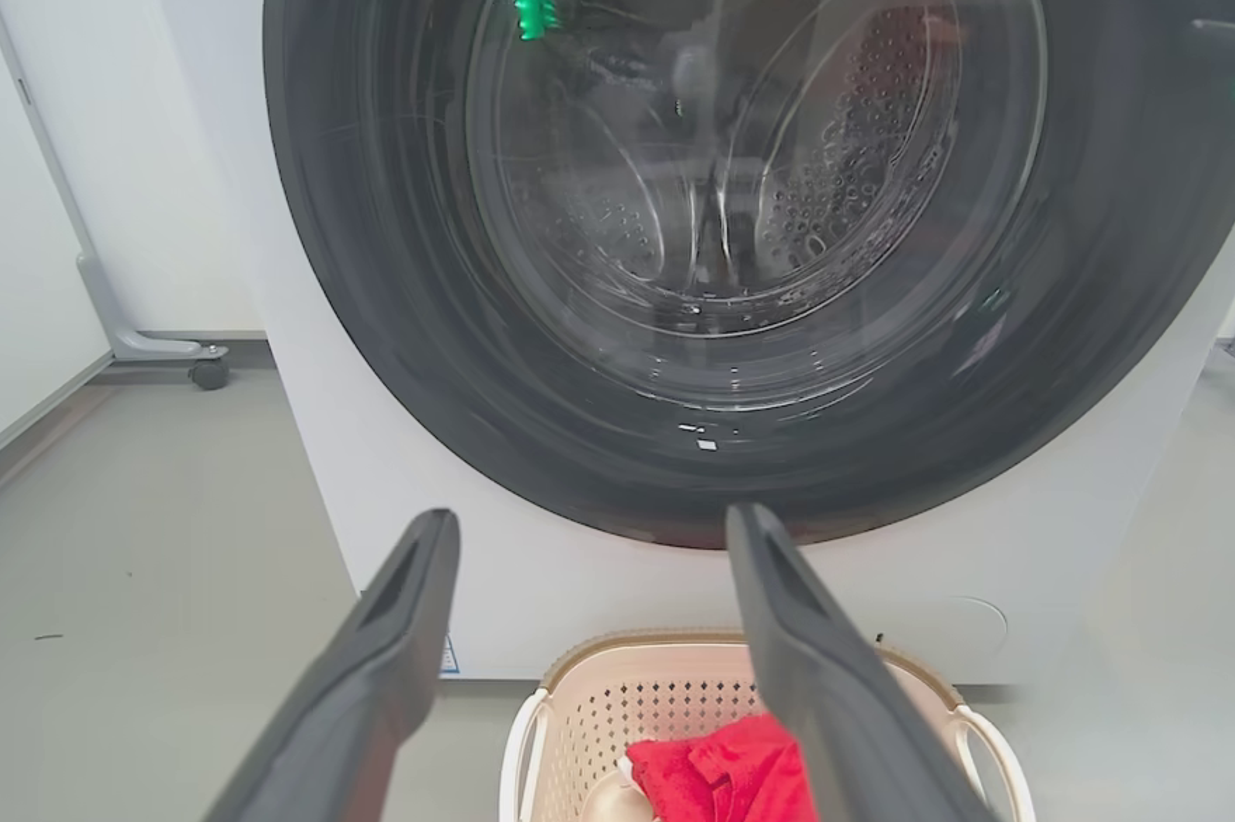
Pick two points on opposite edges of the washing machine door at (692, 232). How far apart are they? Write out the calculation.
Physical span ≈ 42.8 cm
Edges: (299, 232), (1228, 232)
Span in the image = 1228 − 299 = 929 px
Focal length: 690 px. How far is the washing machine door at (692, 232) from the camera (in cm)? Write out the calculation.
Depth = focal length × physical span ÷ span in the image = 690 × 42.8 ÷ 929 = 31.8 cm
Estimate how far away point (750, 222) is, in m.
0.36
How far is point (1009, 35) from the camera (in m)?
0.29
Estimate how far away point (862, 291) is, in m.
0.36
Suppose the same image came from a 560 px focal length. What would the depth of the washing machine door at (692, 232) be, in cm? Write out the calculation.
Depth = focal length × physical span ÷ span in the image = 560 × 42.8 ÷ 929 = 25.8 cm
